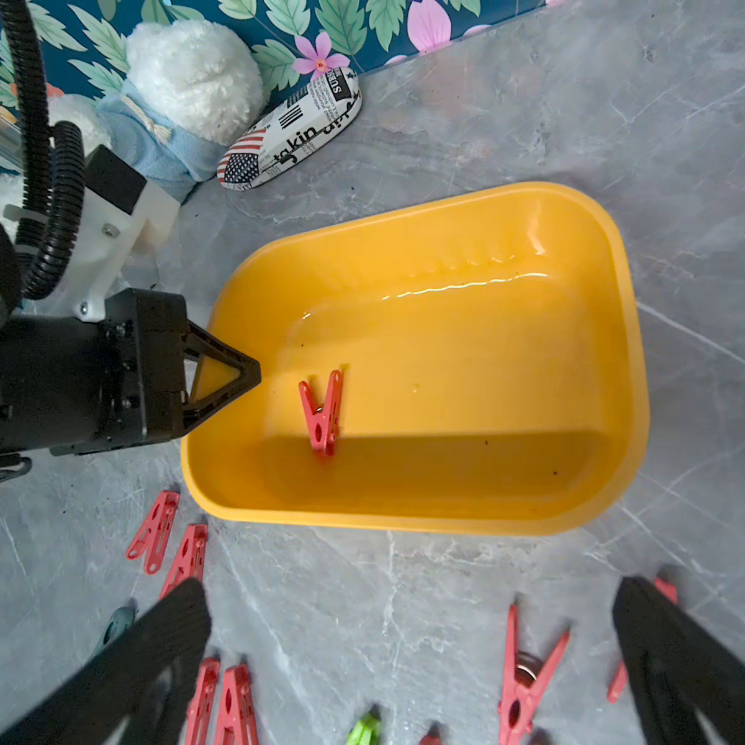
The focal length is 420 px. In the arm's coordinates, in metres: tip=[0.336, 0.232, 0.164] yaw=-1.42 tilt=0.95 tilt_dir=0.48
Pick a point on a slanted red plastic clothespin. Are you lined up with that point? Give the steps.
Slanted red plastic clothespin: at (190, 557)
Spot straight below the gripper: (519, 578)
Offset right in the picture: about -0.227 m
Offset up in the picture: about 0.008 m
Picture right, in the arm's axes = (cos(yaw), sin(yaw)) = (cos(-1.42), sin(-1.42)) = (0.150, -0.989)
Picture up, in the arm's axes = (-sin(yaw), cos(yaw)) = (0.989, 0.150)
Move = offset right * picture right + offset up * picture up = -0.227 * (0.150, -0.989) + 0.008 * (0.989, 0.150) = (-0.026, 0.226) m
Goal = tip + move = (0.336, 0.232) + (-0.026, 0.226) = (0.310, 0.458) m
Distance to move = sqrt((-0.026)^2 + 0.226^2) = 0.227 m
Lined up (within 0.02 m)? 0.227 >= 0.02, so no
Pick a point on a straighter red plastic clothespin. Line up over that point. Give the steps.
Straighter red plastic clothespin: at (153, 534)
Spot straight below the gripper: (519, 578)
Offset right in the picture: about -0.271 m
Offset up in the picture: about 0.023 m
Picture right, in the arm's axes = (cos(yaw), sin(yaw)) = (cos(-1.42), sin(-1.42)) = (0.150, -0.989)
Picture up, in the arm's axes = (-sin(yaw), cos(yaw)) = (0.989, 0.150)
Move = offset right * picture right + offset up * picture up = -0.271 * (0.150, -0.989) + 0.023 * (0.989, 0.150) = (-0.018, 0.271) m
Goal = tip + move = (0.336, 0.232) + (-0.018, 0.271) = (0.318, 0.503) m
Distance to move = sqrt((-0.018)^2 + 0.271^2) = 0.272 m
Lined up before moving (within 0.02 m)? 0.272 >= 0.02, so no
